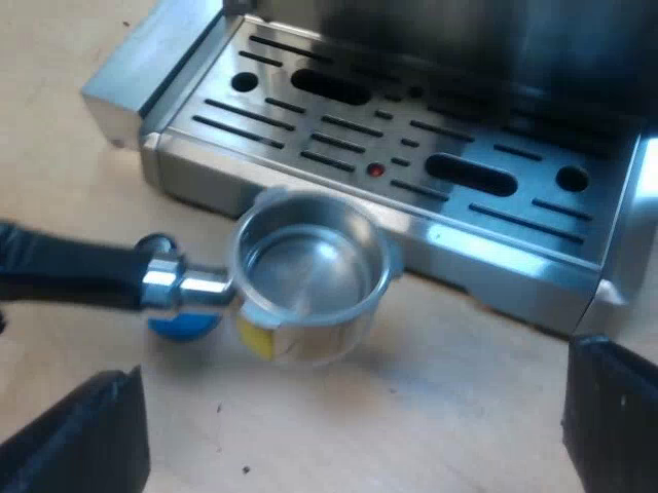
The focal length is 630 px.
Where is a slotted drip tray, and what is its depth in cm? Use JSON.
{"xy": [526, 168], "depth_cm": 37.8}
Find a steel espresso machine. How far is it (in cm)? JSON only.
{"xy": [489, 125], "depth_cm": 39.6}
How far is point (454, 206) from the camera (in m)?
0.37
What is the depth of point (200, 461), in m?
0.36
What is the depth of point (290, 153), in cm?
39.5
